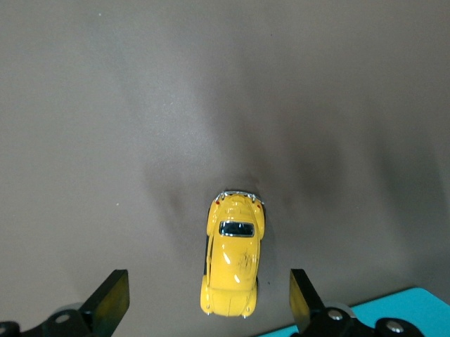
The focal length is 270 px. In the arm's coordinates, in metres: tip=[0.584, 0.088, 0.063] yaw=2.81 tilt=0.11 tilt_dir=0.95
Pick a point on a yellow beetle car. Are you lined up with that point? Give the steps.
Yellow beetle car: pixel (236, 219)
Going straight down, the gripper lands at: (214, 248)
Gap right in the image ~ 0.017 m
Gap up in the image ~ 0.019 m
Image right, in the arm's axes = (cos(yaw), sin(yaw)) = (cos(2.81), sin(2.81)) = (-0.946, 0.326)
Image up, in the arm's axes = (-sin(yaw), cos(yaw)) = (-0.326, -0.946)
Move = gap right * image right + gap up * image up = 0.017 * (-0.946, 0.326) + 0.019 * (-0.326, -0.946) = (-0.022, -0.012) m
Target = tip + move = (0.584, 0.088) + (-0.022, -0.012) = (0.562, 0.076) m
Distance to move = sqrt((-0.022)**2 + (-0.012)**2) = 0.025 m
Lined up (within 0.02 m)? 0.025 >= 0.02, so no
